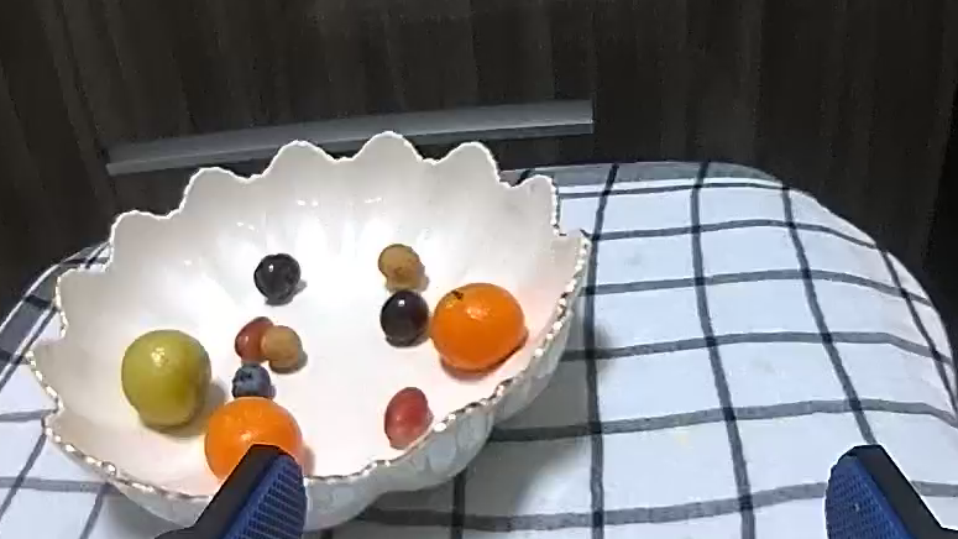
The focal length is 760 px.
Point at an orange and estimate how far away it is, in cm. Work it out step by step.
Position in the image: (476, 322)
Endpoints: (437, 347), (518, 303)
Span in the image = sqrt((518 - 437)**2 + (347 - 303)**2) = 92 px
Actual span ~ 4.5 cm
Depth = focal length * actual span / span in the image = 760 * 4.5 / 92 = 37.2 cm
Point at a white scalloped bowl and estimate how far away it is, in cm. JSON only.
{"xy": [181, 271], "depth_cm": 41.9}
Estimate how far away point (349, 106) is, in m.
0.782
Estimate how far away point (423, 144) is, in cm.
80.2
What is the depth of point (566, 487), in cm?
31.9
